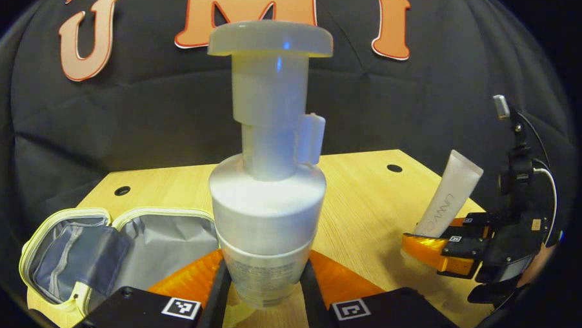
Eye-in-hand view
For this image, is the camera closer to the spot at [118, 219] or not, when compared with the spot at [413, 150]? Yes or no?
Yes

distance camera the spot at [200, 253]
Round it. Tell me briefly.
30 cm from the camera.

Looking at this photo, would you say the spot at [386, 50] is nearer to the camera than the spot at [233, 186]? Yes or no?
No

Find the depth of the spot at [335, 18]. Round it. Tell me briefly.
The depth is 44 cm.

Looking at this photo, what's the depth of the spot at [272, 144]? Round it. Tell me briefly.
7 cm.

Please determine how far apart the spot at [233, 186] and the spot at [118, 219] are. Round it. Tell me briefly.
Estimated: 37 cm.

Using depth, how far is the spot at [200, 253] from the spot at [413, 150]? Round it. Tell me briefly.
Around 94 cm, point to point.

